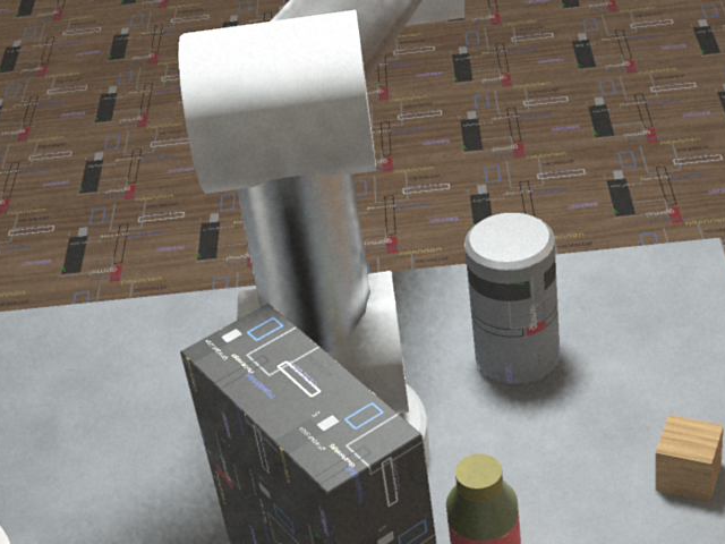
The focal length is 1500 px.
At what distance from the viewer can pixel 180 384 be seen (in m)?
1.199

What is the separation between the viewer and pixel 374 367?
1.001 m

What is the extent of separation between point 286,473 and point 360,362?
18.8 centimetres

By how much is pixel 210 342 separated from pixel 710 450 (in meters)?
0.366

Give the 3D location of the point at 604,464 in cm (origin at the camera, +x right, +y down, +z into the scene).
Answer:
(17.4, 13.8, 108.0)

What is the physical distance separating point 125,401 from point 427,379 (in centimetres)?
24.2

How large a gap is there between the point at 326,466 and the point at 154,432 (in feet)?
1.280

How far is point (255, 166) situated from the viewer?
899mm

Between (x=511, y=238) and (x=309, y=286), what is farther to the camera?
(x=511, y=238)

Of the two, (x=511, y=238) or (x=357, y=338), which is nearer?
(x=357, y=338)

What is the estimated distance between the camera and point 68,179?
2.672 metres

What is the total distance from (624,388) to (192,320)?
0.367m

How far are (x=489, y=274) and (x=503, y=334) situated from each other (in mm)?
57

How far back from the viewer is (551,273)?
43.30 inches

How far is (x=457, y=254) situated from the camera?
2377mm

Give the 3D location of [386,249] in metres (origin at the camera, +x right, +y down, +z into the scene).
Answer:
(0.039, -0.035, 2.407)

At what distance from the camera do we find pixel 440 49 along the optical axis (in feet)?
9.411

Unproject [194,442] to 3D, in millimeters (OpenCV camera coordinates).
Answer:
(-129, 131, 1147)

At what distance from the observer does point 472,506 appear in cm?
95.4

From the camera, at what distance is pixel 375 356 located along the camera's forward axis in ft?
3.283
